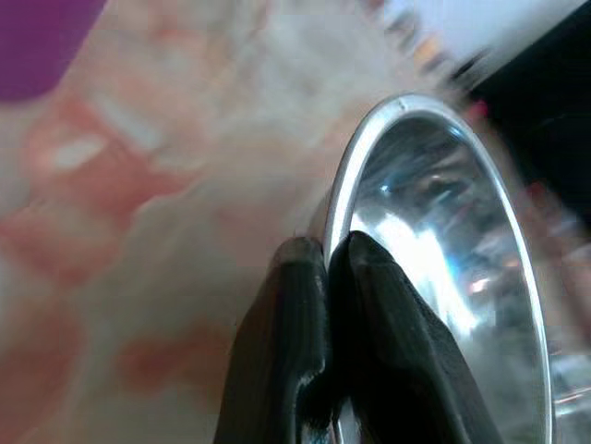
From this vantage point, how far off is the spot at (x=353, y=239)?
86 mm.

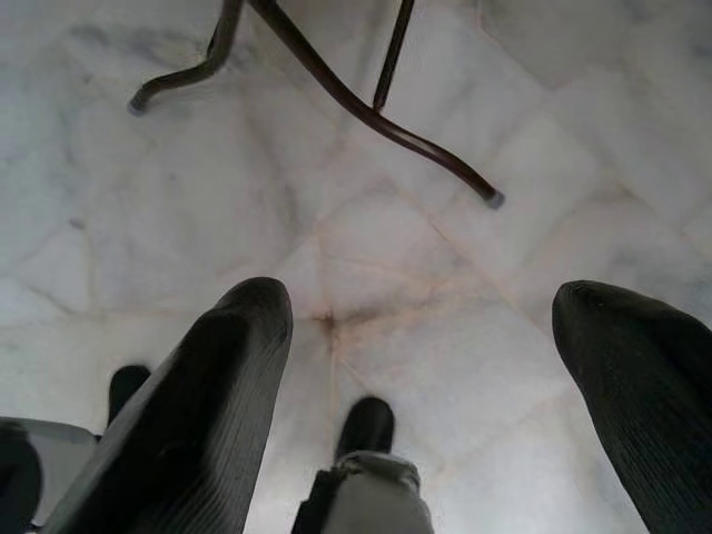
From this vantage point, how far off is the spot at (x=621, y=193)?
716 mm.

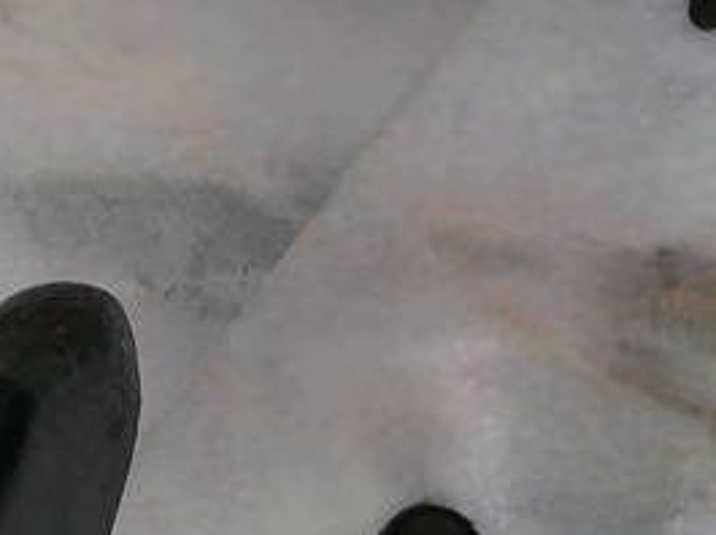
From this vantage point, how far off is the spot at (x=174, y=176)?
692 mm.

